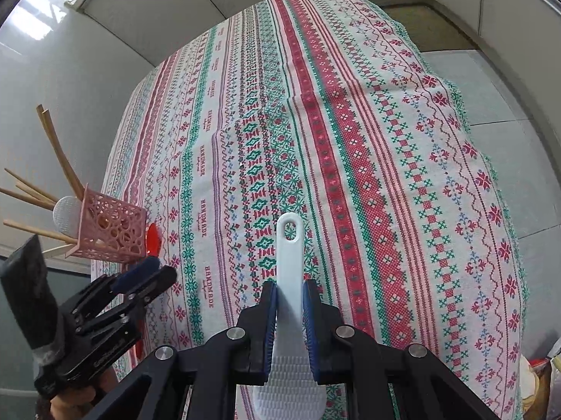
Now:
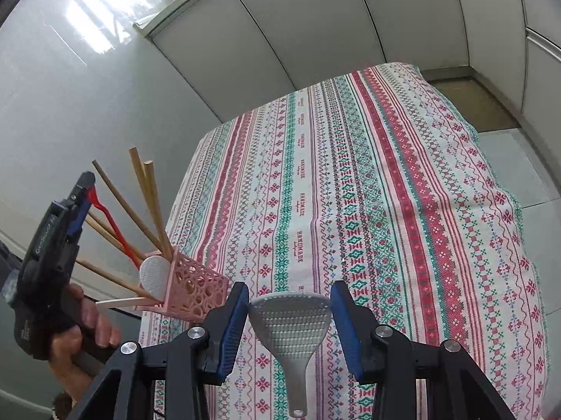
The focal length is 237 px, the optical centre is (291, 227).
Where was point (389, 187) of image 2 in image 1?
[294, 85]
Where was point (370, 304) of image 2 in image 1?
[269, 207]
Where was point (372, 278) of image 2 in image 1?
[271, 178]
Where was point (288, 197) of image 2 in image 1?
[197, 118]
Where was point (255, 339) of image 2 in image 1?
[169, 265]
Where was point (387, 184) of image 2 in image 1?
[291, 82]
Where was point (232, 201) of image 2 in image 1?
[153, 136]
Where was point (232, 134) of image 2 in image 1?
[158, 76]
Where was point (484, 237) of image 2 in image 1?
[408, 120]
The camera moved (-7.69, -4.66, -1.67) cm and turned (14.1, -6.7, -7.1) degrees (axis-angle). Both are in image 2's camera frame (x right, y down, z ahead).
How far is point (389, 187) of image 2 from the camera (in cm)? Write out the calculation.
In image 1: (294, 85)
Lens distortion: too large to triangulate
Depth by eye ≈ 28.1 cm
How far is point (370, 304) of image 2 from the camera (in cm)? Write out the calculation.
In image 1: (269, 207)
Lens distortion: too large to triangulate
Depth by eye ≈ 22.4 cm
